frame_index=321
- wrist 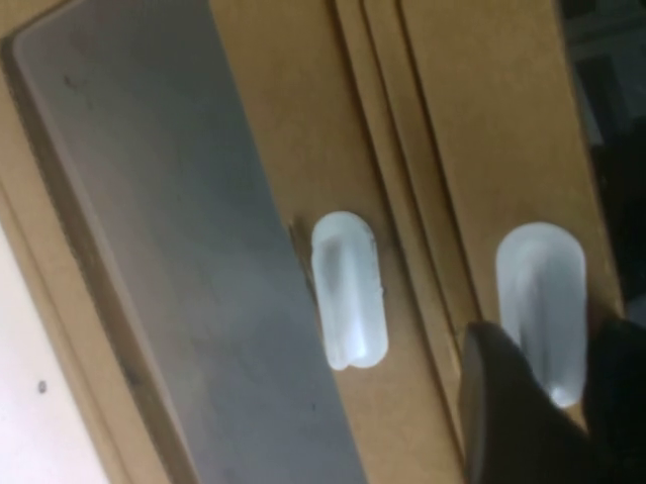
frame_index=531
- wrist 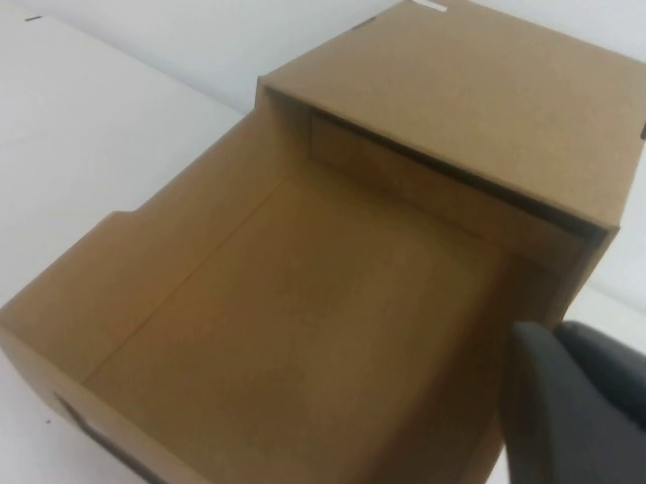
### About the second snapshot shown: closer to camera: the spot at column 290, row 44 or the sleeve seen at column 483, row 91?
the sleeve seen at column 483, row 91

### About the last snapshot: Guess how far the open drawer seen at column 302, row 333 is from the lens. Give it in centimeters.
49.1 cm

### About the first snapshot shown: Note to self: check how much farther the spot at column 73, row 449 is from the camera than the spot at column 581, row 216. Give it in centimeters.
10.0 cm

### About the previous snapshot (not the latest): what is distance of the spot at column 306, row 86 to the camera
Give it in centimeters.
13.4 cm

